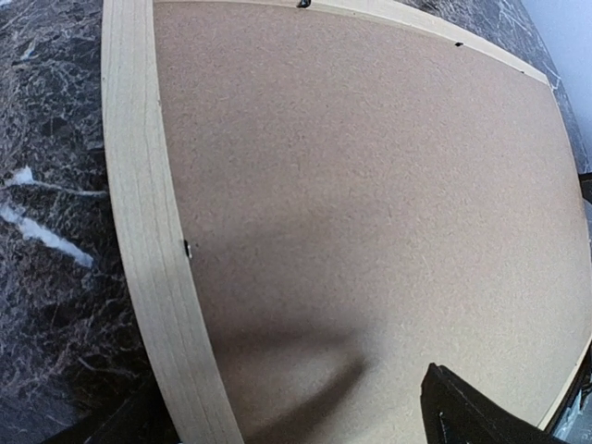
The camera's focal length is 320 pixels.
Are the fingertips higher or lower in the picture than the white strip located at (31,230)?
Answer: Lower
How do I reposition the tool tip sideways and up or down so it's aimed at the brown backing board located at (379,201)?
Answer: Right: 36 mm and up: 42 mm
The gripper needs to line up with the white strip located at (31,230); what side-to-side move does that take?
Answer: Left: 90 mm
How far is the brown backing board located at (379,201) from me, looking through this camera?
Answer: 132 mm
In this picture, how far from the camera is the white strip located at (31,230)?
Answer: 84 mm
